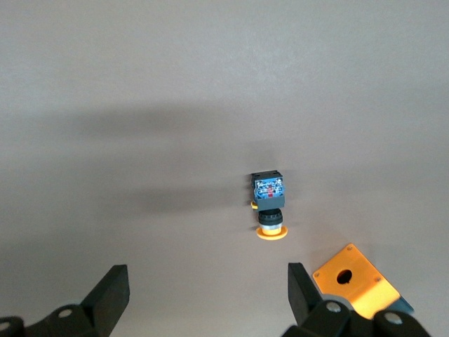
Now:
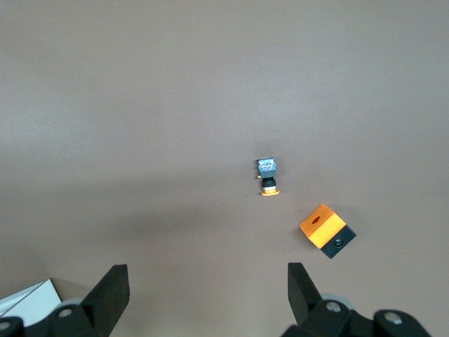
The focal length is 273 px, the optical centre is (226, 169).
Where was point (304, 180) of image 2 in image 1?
[327, 208]
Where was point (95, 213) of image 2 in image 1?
out of view
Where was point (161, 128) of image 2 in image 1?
[71, 114]
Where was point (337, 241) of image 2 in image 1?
hidden
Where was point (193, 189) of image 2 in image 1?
[138, 222]
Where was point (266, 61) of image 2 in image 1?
out of view
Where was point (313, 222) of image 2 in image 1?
[339, 281]
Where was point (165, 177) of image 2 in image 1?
[87, 201]
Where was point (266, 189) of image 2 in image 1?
[266, 228]
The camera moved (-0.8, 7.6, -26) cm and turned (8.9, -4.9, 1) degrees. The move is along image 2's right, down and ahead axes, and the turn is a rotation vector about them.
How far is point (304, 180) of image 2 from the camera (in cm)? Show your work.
Same point in image 1: (327, 208)
Lens distortion: small
With the camera's turn undone = (327, 208) rotated by (-8.9, 4.9, -1) degrees = (360, 253)
Parallax in y = 253 - 180 = 73 px
Pixels from centre = 253 - 169 = 84 px
Depth = (focal length * move down - pixels from centre * move ahead) / parallax = (273 * 7.6 - 84 * (-26)) / 73 = (2074.8 - (-2184)) / 73 = 4258.8 / 73 = 58.3 cm
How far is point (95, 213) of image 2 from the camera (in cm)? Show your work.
Same point in image 1: out of view, so can't triangulate
Depth: about 60.4 cm
